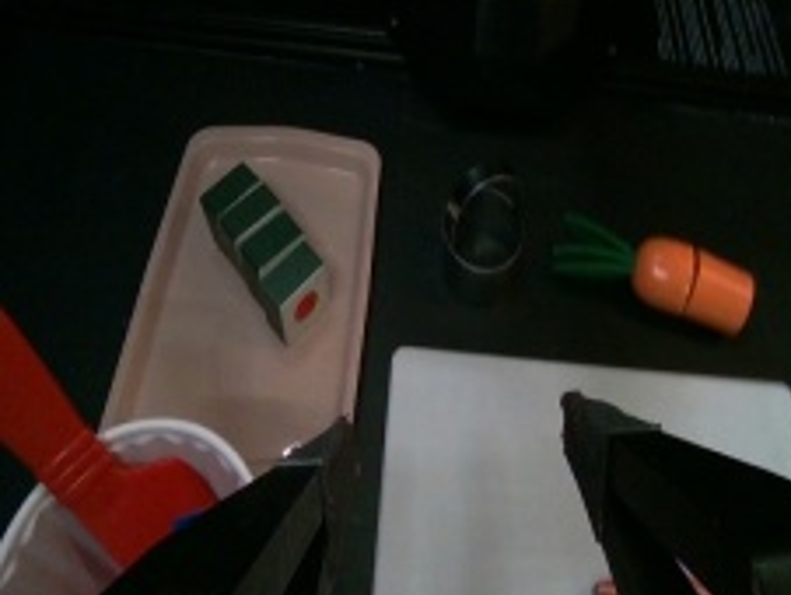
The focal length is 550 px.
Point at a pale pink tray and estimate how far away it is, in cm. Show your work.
Pixel: (197, 348)
Endpoints: (153, 259), (361, 322)
Apparent span = √((361 − 153)² + (322 − 259)²) = 217 px
Actual span ≈ 14.5 cm
Distance from the camera = focal length × actual span / apparent span = 550 × 14.5 / 217 = 36.8 cm
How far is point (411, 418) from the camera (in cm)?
34.1
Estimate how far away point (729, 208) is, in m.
0.44
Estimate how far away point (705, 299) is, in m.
0.36
